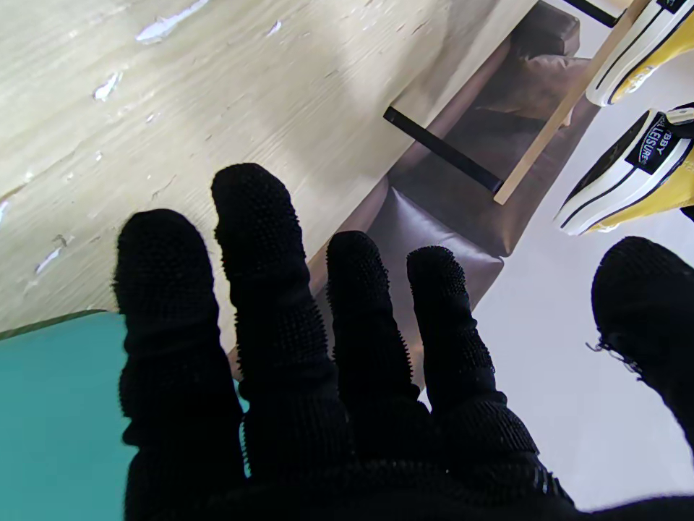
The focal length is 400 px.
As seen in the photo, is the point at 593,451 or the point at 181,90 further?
the point at 593,451

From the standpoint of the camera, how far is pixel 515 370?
1.639 ft

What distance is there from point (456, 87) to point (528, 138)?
14.5 cm

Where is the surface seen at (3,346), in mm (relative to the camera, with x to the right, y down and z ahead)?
(-161, 40, 197)

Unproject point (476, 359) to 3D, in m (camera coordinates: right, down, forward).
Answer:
(0.035, 0.027, 0.105)

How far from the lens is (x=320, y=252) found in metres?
0.566

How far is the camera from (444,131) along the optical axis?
24.24 inches

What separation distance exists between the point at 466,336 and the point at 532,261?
18.79 inches

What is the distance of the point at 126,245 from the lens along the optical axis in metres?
0.076

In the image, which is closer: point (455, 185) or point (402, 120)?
point (402, 120)

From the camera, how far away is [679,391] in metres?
0.058

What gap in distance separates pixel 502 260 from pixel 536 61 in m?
0.378

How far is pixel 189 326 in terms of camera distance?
0.078 m

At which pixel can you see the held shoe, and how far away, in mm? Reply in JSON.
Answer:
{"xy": [644, 174], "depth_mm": 232}

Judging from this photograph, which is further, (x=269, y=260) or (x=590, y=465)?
(x=590, y=465)

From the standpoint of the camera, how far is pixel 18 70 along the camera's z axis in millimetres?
138

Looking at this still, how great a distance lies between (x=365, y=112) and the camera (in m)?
0.413

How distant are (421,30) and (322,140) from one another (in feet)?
0.531
